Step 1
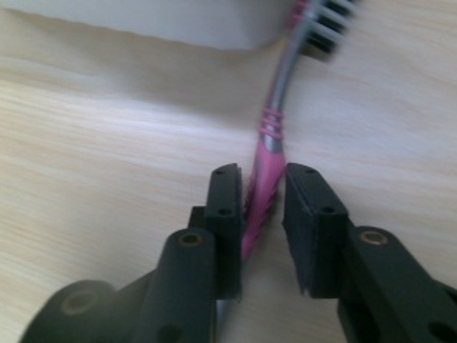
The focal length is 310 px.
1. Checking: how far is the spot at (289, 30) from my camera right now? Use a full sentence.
In this image, the depth of the spot at (289, 30) is roughly 11.6 centimetres.
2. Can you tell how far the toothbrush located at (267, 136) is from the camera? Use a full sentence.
From where the picture was taken, the toothbrush located at (267, 136) is about 9.7 centimetres away.
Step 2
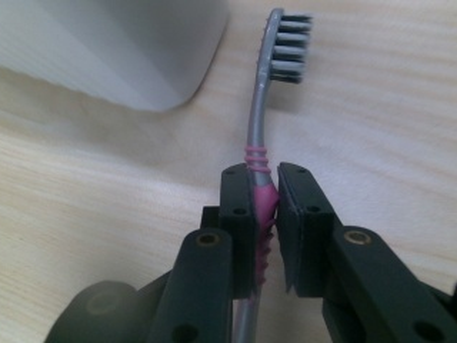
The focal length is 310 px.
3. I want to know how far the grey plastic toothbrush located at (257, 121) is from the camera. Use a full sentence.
The distance from the camera to the grey plastic toothbrush located at (257, 121) comes out to 9.9 centimetres.
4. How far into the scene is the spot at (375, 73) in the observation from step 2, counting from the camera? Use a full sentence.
From where the picture was taken, the spot at (375, 73) in the observation from step 2 is about 13.0 centimetres away.
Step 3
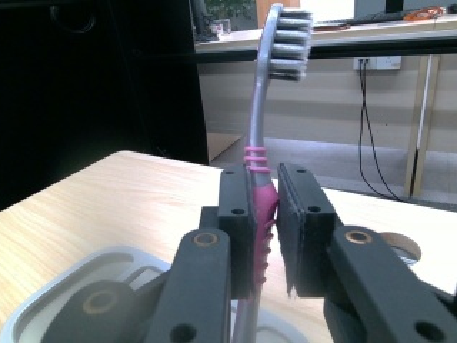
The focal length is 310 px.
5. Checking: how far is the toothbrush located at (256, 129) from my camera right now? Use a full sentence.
In camera coordinates, the toothbrush located at (256, 129) has a depth of 11.3 centimetres.
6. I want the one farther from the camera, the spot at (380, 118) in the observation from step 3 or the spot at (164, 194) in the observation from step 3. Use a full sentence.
Comparing the spot at (164, 194) in the observation from step 3 and the spot at (380, 118) in the observation from step 3, the more distant object is the spot at (380, 118) in the observation from step 3.
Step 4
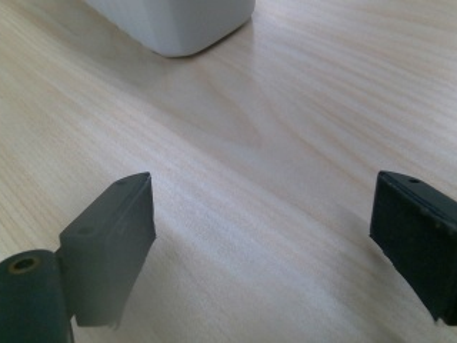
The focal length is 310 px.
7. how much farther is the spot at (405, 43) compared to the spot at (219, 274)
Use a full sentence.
Taking the spot at (219, 274) as the reference, the spot at (405, 43) is farther away by 5.4 centimetres.
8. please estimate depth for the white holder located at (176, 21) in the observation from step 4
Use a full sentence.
The white holder located at (176, 21) in the observation from step 4 appears at a camera distance of 14.3 centimetres.
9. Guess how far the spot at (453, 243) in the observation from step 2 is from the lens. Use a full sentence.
From where the picture was taken, the spot at (453, 243) in the observation from step 2 is about 11.5 centimetres away.
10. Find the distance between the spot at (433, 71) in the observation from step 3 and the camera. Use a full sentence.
The spot at (433, 71) in the observation from step 3 appears at a camera distance of 114.5 centimetres.
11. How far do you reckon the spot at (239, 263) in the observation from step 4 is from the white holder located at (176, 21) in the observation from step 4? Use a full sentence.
The actual distance between the spot at (239, 263) in the observation from step 4 and the white holder located at (176, 21) in the observation from step 4 is close to 11.1 centimetres.
